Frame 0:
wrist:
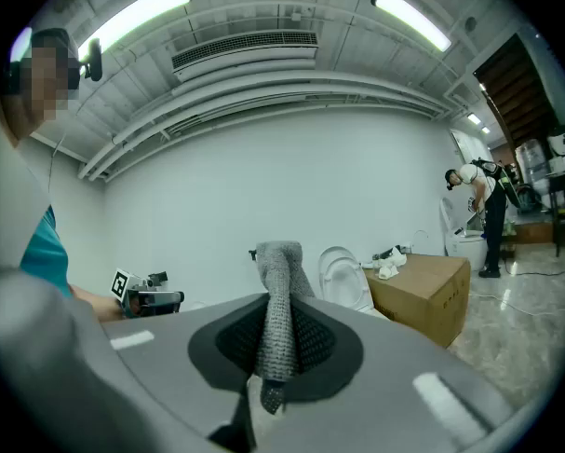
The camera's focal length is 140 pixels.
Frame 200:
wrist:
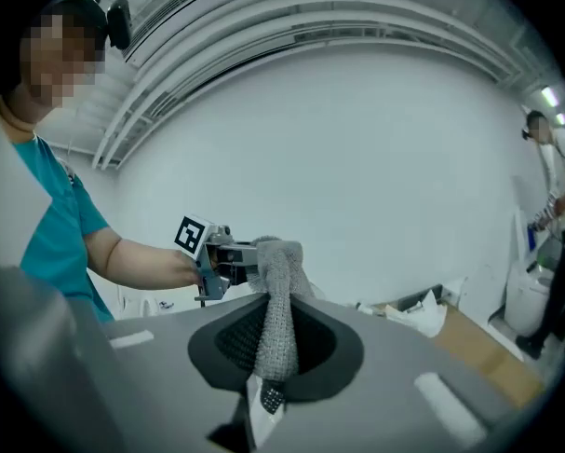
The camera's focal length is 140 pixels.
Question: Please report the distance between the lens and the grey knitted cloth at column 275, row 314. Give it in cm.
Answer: 9

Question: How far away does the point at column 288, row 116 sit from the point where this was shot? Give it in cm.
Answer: 75

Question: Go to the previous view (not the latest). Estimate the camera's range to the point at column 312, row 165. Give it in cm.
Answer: 133

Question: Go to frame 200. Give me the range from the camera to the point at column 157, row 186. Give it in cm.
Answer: 109

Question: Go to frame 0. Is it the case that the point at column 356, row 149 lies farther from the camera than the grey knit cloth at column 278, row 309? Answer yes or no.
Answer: yes

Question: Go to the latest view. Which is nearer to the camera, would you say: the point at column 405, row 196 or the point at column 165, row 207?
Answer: point at column 405, row 196

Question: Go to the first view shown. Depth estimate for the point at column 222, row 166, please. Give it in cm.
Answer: 131

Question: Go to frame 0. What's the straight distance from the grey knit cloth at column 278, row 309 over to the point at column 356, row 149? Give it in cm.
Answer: 179

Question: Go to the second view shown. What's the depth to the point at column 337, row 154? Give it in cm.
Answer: 69

